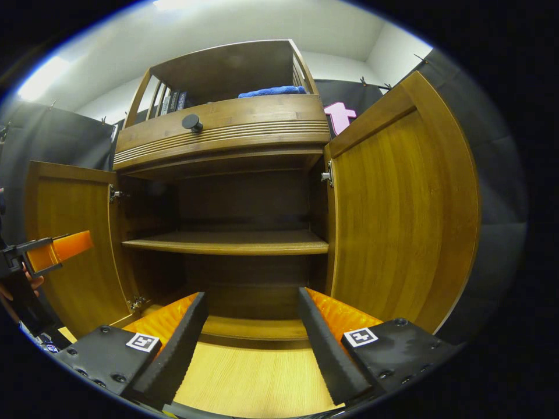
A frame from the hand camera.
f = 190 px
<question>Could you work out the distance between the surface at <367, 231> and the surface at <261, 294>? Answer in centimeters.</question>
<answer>About 60.0 centimetres</answer>
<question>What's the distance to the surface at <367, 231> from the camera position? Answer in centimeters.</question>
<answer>About 22.1 centimetres</answer>
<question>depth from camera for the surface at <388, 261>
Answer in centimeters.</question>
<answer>About 16.8 centimetres</answer>
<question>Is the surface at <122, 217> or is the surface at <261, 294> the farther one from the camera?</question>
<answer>The surface at <261, 294></answer>
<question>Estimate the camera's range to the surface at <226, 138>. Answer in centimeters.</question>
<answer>About 34.2 centimetres</answer>
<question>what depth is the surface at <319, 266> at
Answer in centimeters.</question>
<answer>About 48.1 centimetres</answer>
